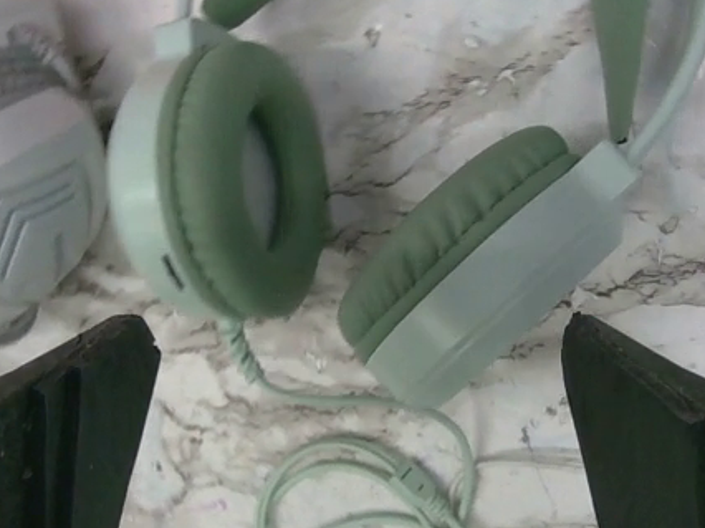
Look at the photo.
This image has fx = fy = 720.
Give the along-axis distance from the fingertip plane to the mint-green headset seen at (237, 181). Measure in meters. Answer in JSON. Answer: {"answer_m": 0.082}
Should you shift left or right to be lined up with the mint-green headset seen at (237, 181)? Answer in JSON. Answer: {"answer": "left"}
